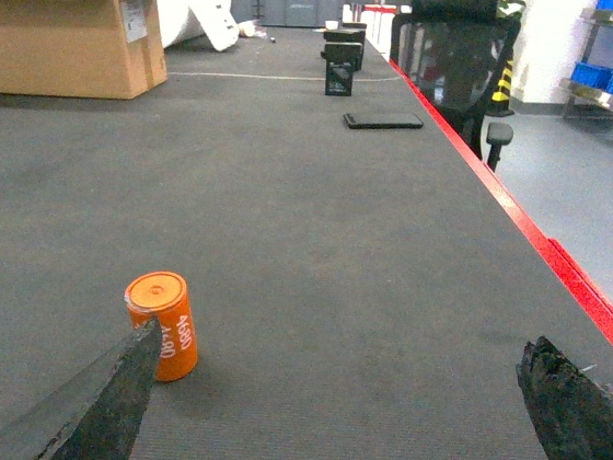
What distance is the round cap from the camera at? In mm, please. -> ~333 mm
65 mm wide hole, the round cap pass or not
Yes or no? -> Yes
